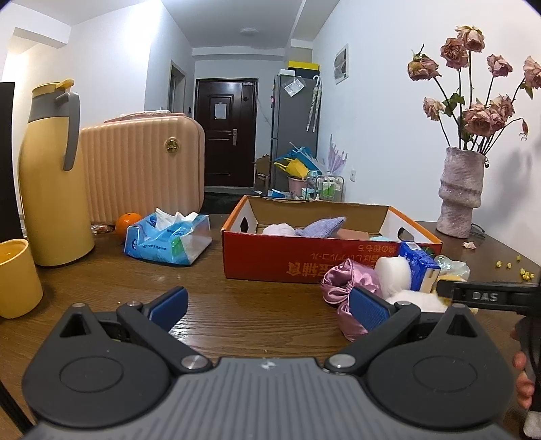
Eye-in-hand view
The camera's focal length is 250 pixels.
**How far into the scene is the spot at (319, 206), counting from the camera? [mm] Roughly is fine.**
About 536mm

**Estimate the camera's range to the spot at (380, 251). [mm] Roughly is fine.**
About 324mm

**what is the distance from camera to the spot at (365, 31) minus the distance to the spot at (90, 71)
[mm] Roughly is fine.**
About -593mm

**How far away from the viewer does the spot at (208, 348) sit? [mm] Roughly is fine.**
About 221mm

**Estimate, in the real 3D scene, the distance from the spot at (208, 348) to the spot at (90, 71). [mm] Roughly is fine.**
About 3331mm

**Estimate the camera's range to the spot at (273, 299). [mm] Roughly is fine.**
About 311mm

